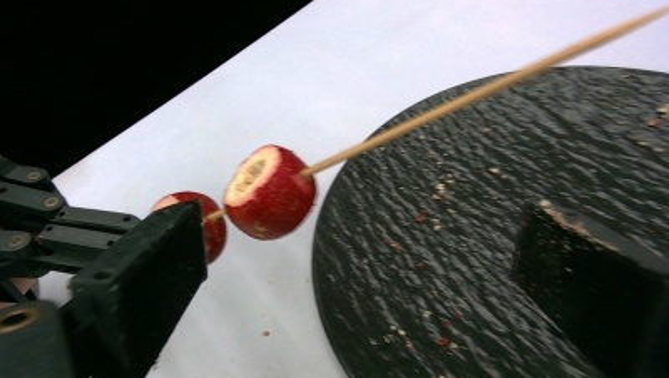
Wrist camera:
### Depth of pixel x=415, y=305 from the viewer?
approx. 0.161 m

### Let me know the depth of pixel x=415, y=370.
approx. 0.140 m

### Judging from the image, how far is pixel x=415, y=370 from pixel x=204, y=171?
approx. 0.241 m

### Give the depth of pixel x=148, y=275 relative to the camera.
approx. 0.069 m

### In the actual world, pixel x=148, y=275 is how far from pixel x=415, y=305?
approx. 0.122 m

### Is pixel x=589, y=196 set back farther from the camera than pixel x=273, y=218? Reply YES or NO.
YES

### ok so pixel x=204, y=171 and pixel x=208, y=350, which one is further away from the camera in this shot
pixel x=204, y=171

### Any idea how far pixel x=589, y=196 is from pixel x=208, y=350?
approx. 0.206 m

